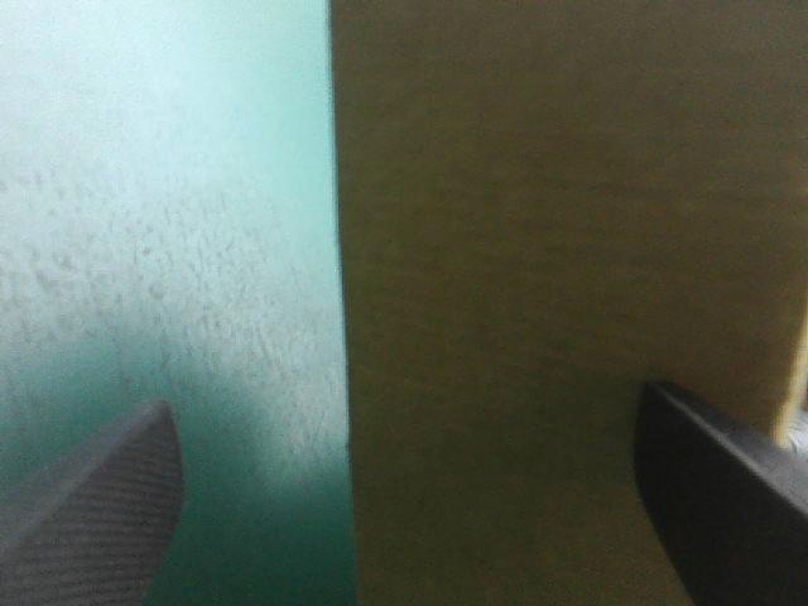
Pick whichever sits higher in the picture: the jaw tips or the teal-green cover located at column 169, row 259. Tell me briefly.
The teal-green cover located at column 169, row 259 is higher in the picture.
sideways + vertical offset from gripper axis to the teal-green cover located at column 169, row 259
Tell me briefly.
Move the gripper 12.5 cm left and 4.3 cm down.
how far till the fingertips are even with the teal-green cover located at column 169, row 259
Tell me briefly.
22.2 cm more.
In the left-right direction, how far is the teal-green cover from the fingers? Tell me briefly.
It's 12.5 cm left.
